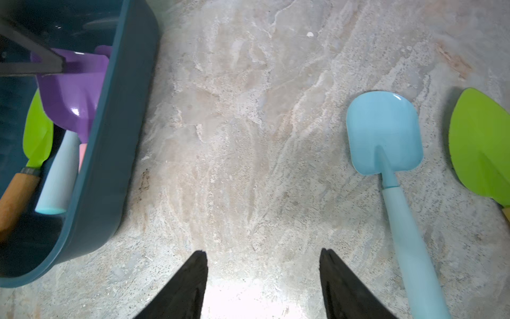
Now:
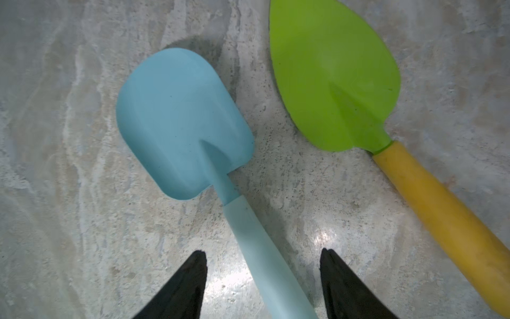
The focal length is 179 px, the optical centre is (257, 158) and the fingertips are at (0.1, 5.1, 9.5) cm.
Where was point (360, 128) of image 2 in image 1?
[496, 187]
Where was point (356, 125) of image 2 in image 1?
[495, 183]
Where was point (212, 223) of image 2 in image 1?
[365, 198]
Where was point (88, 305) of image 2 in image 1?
[258, 207]
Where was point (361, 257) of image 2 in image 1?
[473, 279]
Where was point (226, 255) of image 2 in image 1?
[367, 224]
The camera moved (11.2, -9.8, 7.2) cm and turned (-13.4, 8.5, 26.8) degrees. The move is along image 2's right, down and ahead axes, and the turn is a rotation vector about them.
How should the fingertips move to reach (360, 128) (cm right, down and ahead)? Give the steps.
Match in image 1: (496, 187)
Lens distortion: small, but non-square pixels can throw off triangulation
Depth ≈ 11.5 cm
Right of the camera = (x − centre x) × depth / focal length = (360 − 257) × 11.5 / 179 = 6.6 cm
Down from the camera = (y − centre y) × depth / focal length = (128 − 158) × 11.5 / 179 = -1.9 cm
Offset = (right, down, depth) − fingertips = (6.6, -1.9, 11.5) − (0.1, 5.1, 9.5) = (6.5, -7.0, 2.0) cm
Between the fingers? no
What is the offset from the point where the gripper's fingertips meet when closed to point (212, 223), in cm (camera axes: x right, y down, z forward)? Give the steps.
Match in image 1: (365, 198)
Lens distortion: small
With the camera's turn undone = (365, 198) rotated by (13.4, -8.5, -26.8) degrees = (329, 112)
Shift in x = 329 − 212 = 117 px
Pixels from centre = 329 − 257 = 72 px
Depth = (focal length × move right − pixels from centre × move ahead) / shift = (179 × 11.2 − 72 × 7.2) / 117 = (2004.8 − 518.4) / 117 = 1486.4 / 117 = 12.7 cm
Right of the camera ≈ -3.2 cm
Down from the camera ≈ 4.3 cm
Offset = (right, down, depth) − fingertips = (-3.2, 4.3, 12.7) − (0.1, 5.1, 9.5) = (-3.3, -0.8, 3.2) cm
Between the fingers? no
